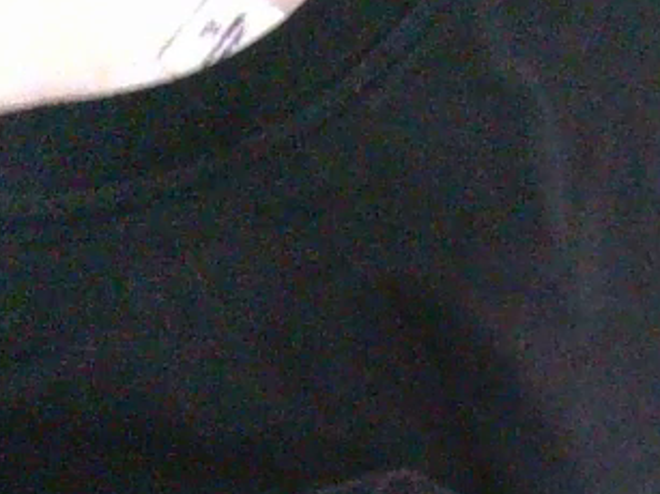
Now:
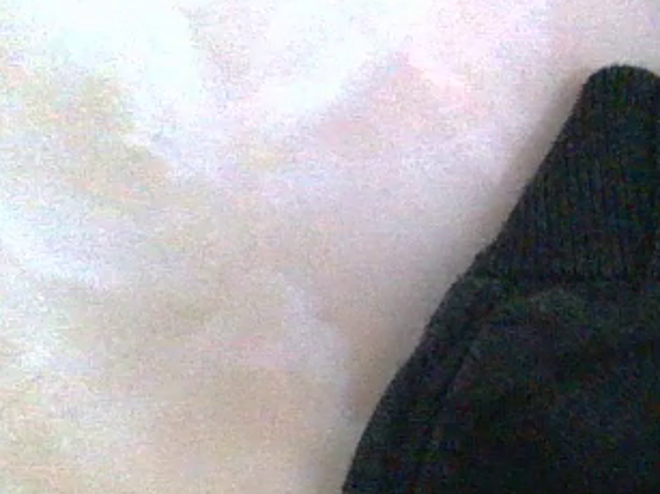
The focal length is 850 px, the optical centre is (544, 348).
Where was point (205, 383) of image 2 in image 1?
out of view
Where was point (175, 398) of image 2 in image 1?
out of view
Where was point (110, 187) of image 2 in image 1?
out of view
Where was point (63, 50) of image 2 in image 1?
out of view
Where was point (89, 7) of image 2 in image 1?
out of view
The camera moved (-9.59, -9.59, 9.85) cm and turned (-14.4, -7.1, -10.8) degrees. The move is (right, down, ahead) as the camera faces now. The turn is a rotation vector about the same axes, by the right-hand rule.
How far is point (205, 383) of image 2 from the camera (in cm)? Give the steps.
Same point in image 1: out of view, so can't triangulate
Depth by eye ≈ 8.0 cm
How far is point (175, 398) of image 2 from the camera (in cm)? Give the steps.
Same point in image 1: out of view, so can't triangulate
Depth by eye ≈ 7.9 cm
